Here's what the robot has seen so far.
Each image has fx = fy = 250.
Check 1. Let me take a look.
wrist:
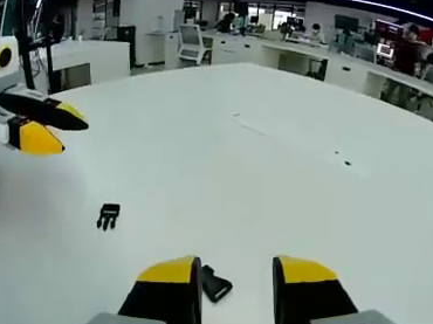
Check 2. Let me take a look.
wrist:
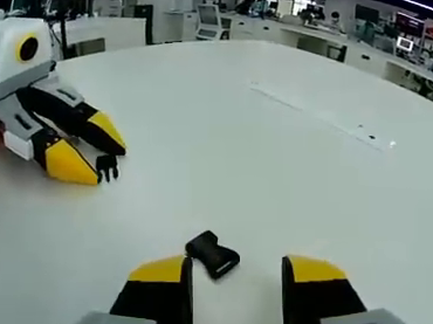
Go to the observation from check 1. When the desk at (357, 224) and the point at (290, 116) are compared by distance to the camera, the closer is the desk at (357, 224).
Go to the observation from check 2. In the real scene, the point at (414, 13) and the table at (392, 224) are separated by 222.2 inches, point to point.
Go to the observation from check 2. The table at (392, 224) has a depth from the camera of 6.5 inches.
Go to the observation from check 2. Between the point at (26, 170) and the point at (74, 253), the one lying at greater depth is the point at (26, 170).
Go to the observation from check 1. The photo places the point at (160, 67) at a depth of 167.5 inches.
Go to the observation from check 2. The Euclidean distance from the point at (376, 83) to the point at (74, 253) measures 30.9 inches.
